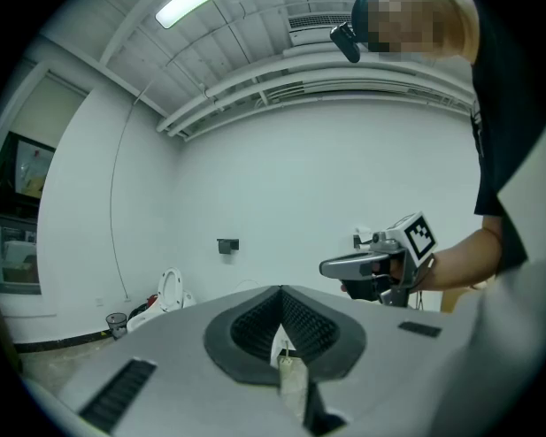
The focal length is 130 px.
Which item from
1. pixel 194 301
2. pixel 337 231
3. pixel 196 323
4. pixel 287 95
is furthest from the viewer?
pixel 287 95

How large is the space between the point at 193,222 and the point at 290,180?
3.915 ft

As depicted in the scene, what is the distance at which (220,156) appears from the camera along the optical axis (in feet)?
4.785

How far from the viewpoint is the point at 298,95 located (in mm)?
1188

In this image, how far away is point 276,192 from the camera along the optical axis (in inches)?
45.60

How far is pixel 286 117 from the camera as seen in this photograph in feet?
4.127

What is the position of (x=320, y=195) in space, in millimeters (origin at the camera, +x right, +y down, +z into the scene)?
(387, -184, 1032)

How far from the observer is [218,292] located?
120.4 cm

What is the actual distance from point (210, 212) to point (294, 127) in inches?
49.66

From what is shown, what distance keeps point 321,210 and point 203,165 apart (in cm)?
149.5

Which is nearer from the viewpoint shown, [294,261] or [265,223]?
[294,261]

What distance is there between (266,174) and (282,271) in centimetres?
87.2

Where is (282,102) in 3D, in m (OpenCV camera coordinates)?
(0.098, -1.295, 1.195)

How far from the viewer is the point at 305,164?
1110 millimetres

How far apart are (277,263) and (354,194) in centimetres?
83.9

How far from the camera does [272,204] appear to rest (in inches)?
45.41

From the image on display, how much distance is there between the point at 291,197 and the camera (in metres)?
1.107

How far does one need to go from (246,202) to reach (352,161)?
1022mm

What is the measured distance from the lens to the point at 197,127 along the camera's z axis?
180.3 cm

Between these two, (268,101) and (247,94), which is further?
(268,101)

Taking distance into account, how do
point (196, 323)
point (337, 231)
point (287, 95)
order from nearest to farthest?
point (196, 323) → point (337, 231) → point (287, 95)

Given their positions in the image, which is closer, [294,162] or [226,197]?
[294,162]

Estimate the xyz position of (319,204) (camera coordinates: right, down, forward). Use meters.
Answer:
(0.368, -0.110, 1.027)
